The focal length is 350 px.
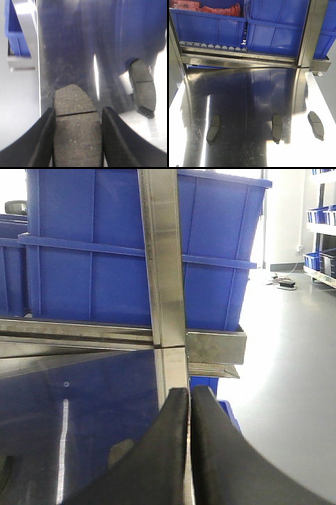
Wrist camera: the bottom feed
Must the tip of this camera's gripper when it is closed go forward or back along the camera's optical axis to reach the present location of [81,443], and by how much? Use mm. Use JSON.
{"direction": "forward", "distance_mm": 298}

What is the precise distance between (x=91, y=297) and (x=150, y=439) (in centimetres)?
68.4

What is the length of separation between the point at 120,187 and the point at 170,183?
0.134 m

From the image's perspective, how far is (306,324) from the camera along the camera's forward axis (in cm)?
300.9

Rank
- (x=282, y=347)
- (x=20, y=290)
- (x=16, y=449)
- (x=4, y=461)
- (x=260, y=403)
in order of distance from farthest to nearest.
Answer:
(x=282, y=347), (x=260, y=403), (x=20, y=290), (x=16, y=449), (x=4, y=461)

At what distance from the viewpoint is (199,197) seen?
66.1 cm

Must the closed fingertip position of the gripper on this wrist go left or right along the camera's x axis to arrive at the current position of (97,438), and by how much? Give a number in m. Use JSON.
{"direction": "left", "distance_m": 0.092}

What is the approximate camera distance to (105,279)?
726 mm

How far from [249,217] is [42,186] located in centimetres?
40.0

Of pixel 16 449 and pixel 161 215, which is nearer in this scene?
pixel 16 449

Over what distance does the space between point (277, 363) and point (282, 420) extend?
65.7 centimetres

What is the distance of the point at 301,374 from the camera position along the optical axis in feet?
7.207

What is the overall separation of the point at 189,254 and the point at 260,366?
5.865 ft

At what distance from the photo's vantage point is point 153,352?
653 millimetres

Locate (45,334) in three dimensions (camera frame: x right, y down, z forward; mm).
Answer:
(-244, -5, 720)

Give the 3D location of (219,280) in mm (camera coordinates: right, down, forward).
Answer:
(111, -121, 727)

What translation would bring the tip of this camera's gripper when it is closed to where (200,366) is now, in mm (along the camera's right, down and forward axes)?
(64, 39, 636)

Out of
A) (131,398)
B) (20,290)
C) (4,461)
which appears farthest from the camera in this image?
(20,290)

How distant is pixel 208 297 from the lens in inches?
29.20

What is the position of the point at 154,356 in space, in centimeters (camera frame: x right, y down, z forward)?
(-2.4, 3.6, 63.5)

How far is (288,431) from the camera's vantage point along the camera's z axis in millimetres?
1683

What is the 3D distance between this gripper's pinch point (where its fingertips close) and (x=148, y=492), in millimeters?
59

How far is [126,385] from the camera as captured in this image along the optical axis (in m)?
0.544

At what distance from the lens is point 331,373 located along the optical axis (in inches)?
85.56

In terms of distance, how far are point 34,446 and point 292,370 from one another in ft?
6.811

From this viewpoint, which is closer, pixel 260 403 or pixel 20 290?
pixel 20 290

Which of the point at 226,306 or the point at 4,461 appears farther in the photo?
the point at 226,306
